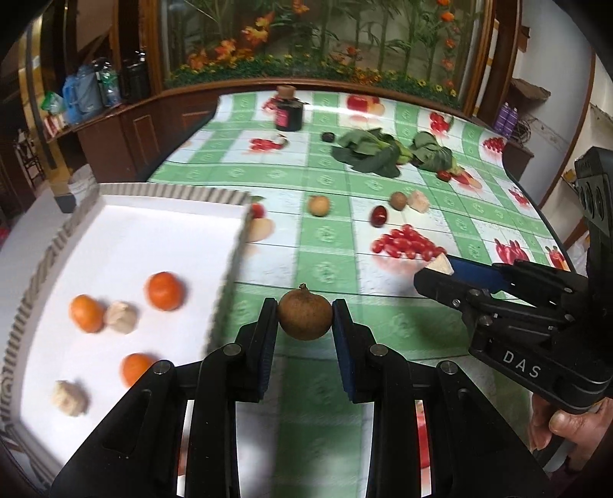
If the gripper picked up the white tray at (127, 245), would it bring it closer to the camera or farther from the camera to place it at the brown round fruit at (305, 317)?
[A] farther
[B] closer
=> B
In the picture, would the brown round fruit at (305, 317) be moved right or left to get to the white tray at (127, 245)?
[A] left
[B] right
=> A
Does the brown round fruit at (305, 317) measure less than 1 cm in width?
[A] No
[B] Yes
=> A
